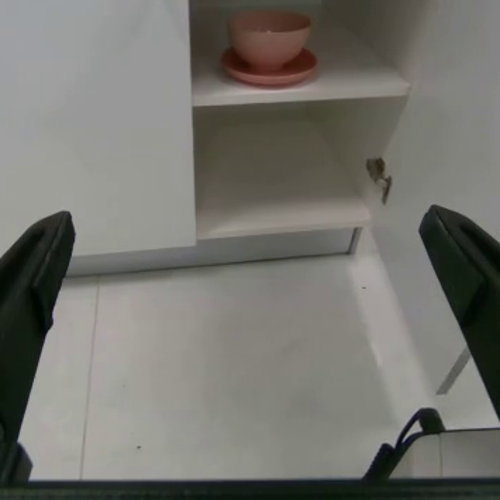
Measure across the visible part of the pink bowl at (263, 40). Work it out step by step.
Real size ≈ 12.4 cm
Edges: (231, 40), (306, 40)
Apparent size = 306 - 231 = 75 px
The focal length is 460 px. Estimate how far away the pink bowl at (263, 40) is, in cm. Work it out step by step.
Depth = focal length * real size / apparent size = 460 * 12.4 / 75 = 76.1 cm
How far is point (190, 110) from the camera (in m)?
0.72
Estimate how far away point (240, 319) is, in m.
0.91
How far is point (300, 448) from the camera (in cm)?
72.7
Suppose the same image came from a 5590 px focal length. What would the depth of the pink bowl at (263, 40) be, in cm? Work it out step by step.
Depth = focal length * real size / apparent size = 5590 * 12.4 / 75 = 924.2 cm
